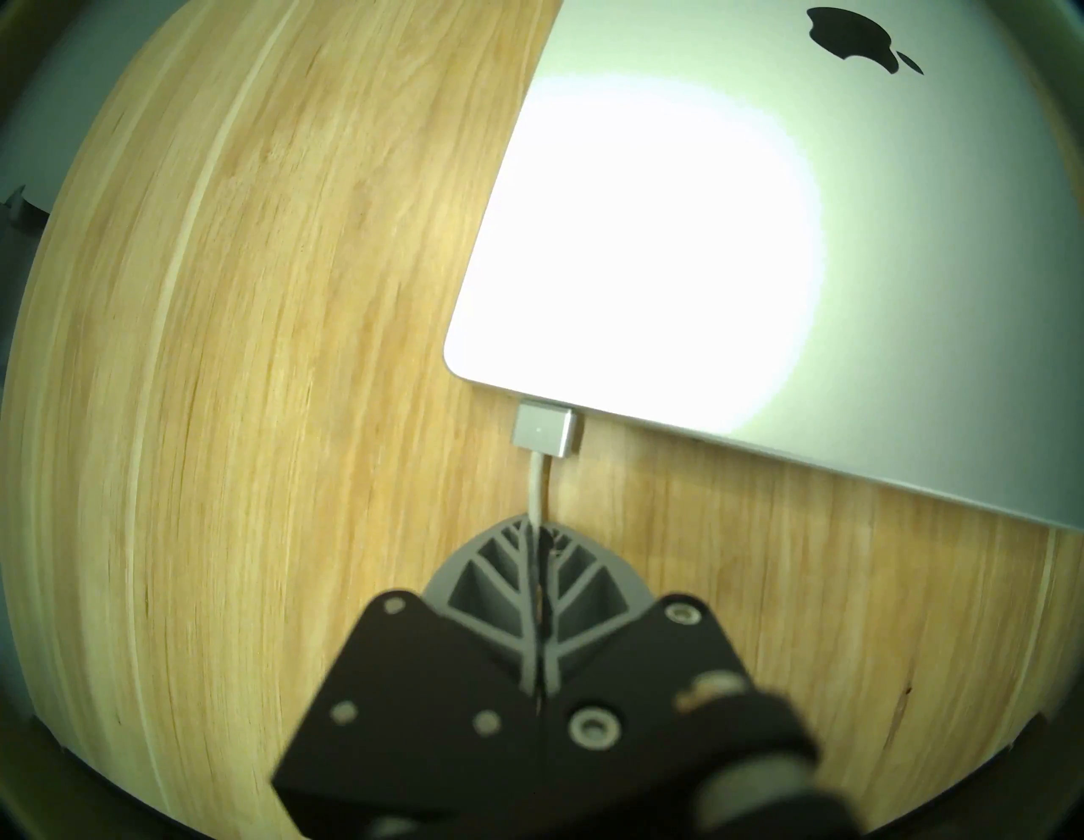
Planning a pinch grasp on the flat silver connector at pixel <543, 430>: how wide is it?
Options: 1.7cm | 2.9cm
1.7cm
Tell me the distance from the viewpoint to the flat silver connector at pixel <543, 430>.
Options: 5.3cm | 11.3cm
11.3cm
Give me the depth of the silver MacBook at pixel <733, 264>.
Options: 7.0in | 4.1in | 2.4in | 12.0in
4.1in
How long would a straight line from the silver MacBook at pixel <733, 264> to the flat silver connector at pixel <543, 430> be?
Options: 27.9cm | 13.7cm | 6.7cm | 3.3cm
6.7cm
